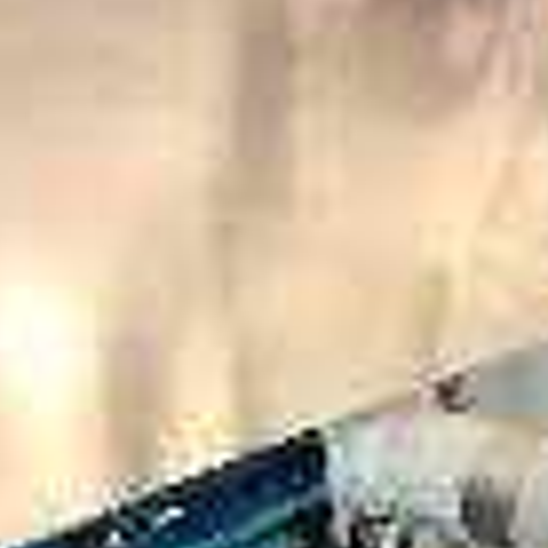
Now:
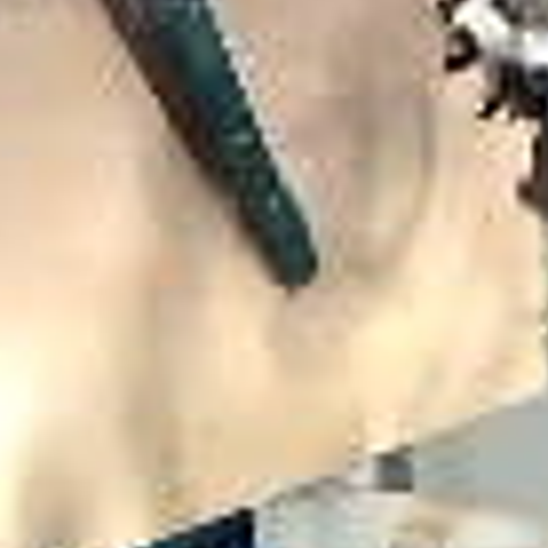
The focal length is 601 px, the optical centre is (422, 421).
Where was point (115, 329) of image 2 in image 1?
[180, 241]
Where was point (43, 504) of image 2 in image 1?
[108, 426]
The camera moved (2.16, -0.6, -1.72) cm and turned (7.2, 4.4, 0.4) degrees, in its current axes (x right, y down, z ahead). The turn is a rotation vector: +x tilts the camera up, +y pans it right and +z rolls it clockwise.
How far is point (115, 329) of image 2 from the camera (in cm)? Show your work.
Match in image 1: (180, 241)
Lens distortion: too large to triangulate
Depth by eye ~ 32.3 cm
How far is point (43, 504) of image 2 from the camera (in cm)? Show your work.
Match in image 1: (108, 426)
Lens distortion: too large to triangulate
Depth by eye ~ 30.1 cm
